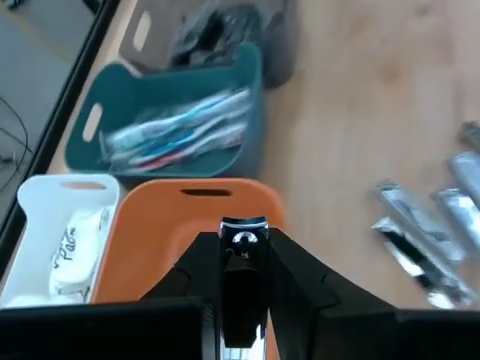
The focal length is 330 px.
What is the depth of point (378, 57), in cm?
34.1
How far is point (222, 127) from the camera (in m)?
0.335
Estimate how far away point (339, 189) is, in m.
0.297
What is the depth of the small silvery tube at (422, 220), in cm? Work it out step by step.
Physical size ~ 1.9 cm
Endpoints: (411, 232), (428, 215)
Apparent size = sqrt((428 - 411)**2 + (232 - 215)**2) = 24 px
Distance from the camera = focal length * physical size / apparent size = 330 * 1.9 / 24 = 26.1 cm
